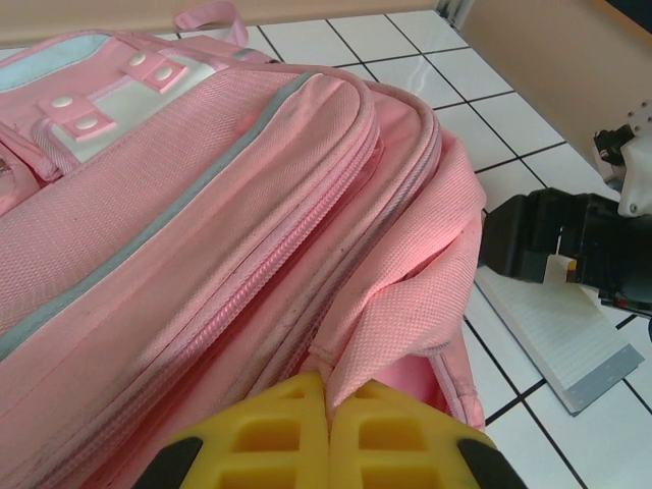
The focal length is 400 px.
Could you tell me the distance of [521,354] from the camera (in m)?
0.329

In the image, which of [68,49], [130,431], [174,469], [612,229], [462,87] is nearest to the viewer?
[174,469]

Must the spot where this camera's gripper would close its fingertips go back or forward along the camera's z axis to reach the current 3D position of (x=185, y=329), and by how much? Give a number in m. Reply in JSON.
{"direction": "forward", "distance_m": 0.026}

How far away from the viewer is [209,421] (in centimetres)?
7.0

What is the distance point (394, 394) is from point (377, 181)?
0.219 feet

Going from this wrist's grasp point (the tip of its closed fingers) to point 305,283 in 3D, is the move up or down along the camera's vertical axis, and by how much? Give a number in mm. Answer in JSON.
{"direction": "up", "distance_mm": 24}

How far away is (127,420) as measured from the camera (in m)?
0.116

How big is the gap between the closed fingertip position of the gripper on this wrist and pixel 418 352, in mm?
23

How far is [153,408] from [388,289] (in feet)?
0.260

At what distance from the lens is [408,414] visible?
7.2cm

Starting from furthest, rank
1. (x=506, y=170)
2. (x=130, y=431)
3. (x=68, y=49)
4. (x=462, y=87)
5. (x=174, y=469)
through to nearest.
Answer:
(x=462, y=87), (x=506, y=170), (x=68, y=49), (x=130, y=431), (x=174, y=469)

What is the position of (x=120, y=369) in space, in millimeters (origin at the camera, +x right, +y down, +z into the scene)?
(-62, 37, 122)

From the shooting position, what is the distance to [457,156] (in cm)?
12.4

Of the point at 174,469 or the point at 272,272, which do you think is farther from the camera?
the point at 272,272

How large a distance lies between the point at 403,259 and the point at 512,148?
0.445m

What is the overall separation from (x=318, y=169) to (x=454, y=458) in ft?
0.309

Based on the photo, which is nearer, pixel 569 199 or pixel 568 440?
pixel 569 199

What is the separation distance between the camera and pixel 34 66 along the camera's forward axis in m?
0.287

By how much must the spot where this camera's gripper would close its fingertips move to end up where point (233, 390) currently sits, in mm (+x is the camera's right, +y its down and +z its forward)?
(-26, 5, 15)

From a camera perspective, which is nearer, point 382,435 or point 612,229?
point 382,435

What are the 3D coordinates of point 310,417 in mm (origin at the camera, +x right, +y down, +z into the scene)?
(-2, 30, 71)

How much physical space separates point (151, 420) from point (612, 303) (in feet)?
0.970

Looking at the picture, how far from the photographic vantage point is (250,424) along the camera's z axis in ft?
0.233

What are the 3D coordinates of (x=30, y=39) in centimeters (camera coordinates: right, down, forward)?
(-30.5, -21.6, 41.5)

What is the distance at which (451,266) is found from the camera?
0.103 metres

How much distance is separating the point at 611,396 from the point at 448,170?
12.59 inches

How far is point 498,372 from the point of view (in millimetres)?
317
